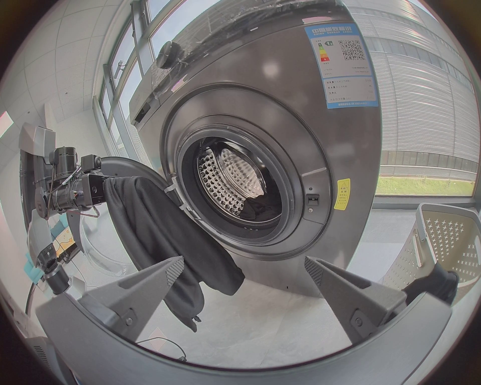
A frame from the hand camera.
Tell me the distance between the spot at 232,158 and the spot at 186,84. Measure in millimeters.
402mm or so.
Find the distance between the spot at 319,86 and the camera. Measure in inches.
The spot at 319,86 sits about 4.4in away.
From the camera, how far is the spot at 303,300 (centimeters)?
That's 38.2cm.
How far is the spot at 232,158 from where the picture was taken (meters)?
Maybe 0.577m.
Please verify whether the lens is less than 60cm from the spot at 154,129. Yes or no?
yes
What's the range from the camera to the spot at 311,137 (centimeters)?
Close to 15.1cm.
